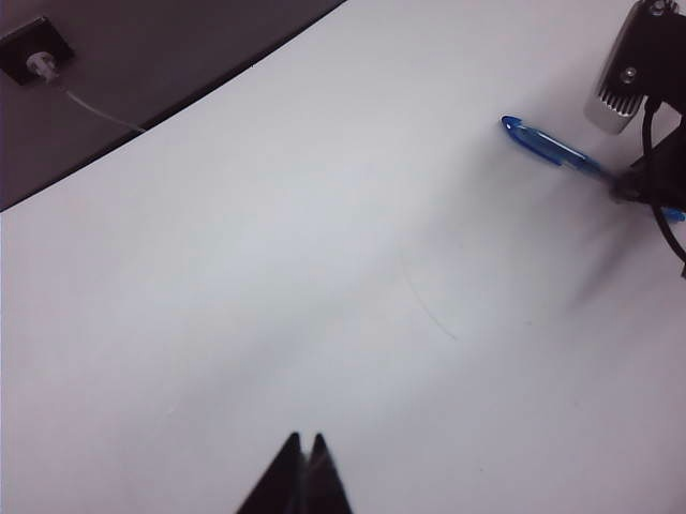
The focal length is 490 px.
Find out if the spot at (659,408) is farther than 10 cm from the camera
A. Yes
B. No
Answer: A. Yes
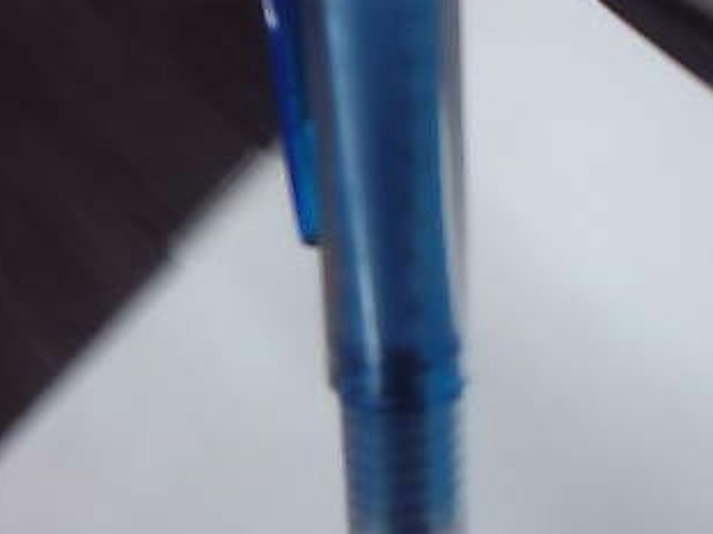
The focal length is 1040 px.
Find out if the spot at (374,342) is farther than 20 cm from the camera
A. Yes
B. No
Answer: B. No
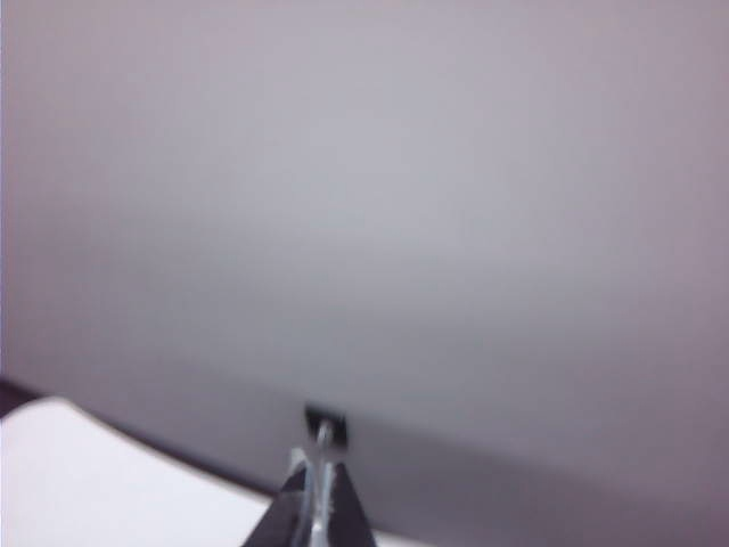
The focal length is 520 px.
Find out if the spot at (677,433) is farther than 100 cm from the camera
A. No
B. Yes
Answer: A. No
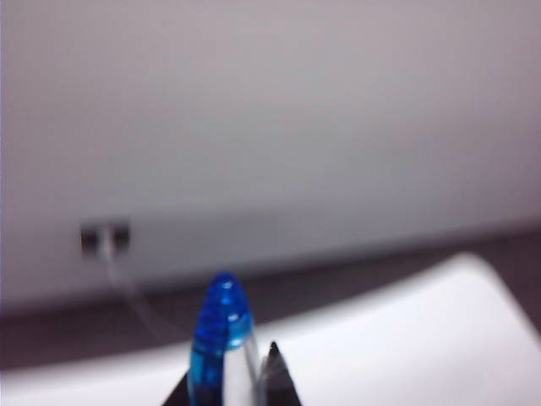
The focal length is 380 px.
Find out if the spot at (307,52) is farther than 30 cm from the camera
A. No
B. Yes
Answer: B. Yes
